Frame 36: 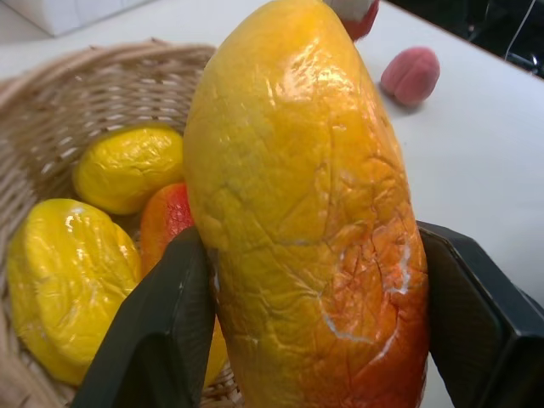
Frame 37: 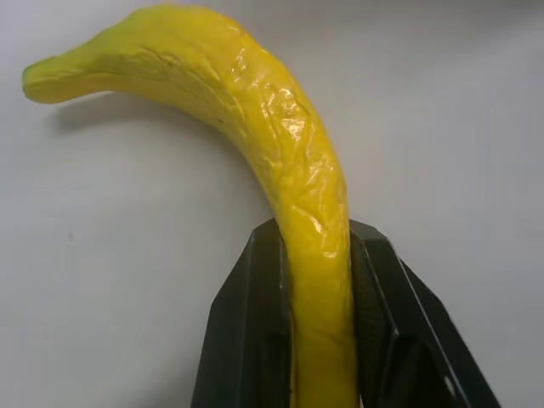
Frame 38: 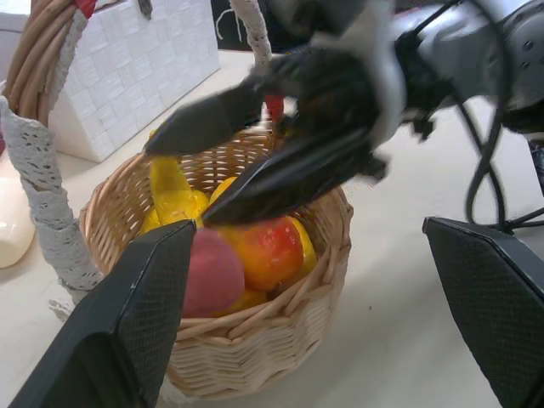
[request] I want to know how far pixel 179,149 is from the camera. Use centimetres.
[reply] Approx. 19.0 cm.
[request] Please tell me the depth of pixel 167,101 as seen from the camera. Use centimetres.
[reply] Approx. 56.6 cm.
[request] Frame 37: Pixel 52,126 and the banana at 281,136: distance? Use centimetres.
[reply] Approx. 11.0 cm.
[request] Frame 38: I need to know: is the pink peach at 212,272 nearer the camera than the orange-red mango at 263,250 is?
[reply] Yes.
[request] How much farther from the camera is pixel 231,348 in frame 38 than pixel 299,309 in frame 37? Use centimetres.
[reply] 10.5 cm.
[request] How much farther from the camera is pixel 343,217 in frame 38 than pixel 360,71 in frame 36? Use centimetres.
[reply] 15.7 cm.
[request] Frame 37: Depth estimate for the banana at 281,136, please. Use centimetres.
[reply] Approx. 7.8 cm.
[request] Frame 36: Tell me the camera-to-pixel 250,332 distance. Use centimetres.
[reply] Approx. 7.1 cm.
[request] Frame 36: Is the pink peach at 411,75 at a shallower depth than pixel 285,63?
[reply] No.
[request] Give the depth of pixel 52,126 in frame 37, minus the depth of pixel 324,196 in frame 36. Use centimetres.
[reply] 7.0 cm.
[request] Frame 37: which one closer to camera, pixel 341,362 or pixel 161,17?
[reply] Pixel 341,362.
